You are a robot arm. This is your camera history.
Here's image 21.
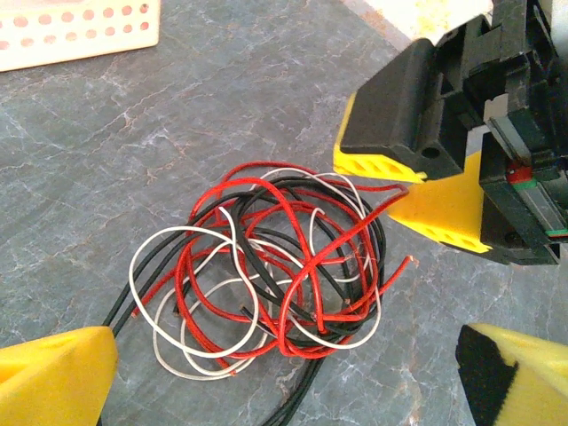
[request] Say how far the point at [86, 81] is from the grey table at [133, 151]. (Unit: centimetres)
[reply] 7.9 cm
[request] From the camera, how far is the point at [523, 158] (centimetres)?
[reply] 11.3 cm
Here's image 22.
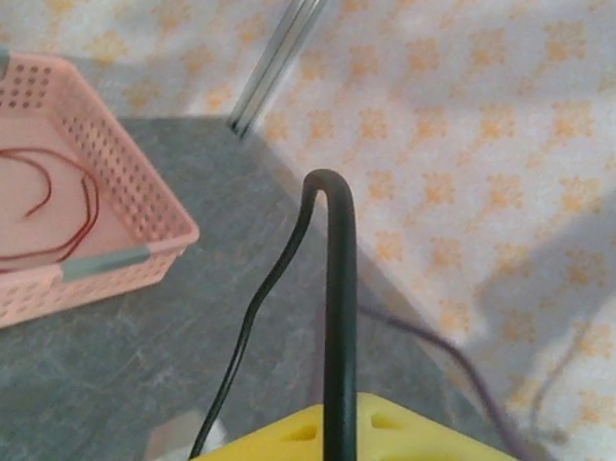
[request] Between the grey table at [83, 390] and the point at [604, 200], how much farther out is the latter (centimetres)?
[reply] 16.1 cm
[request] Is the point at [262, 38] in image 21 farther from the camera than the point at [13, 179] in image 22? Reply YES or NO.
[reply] NO
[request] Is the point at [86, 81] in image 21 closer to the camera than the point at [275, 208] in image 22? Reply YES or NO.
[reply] YES
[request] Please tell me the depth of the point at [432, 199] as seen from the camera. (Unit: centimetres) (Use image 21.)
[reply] 19.6 cm
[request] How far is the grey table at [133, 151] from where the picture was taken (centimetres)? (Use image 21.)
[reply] 25.0 cm
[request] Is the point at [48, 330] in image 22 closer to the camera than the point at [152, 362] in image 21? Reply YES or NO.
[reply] NO
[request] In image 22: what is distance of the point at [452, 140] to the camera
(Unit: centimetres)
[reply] 72.2 cm
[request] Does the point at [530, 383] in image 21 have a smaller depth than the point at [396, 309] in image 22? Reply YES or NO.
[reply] YES
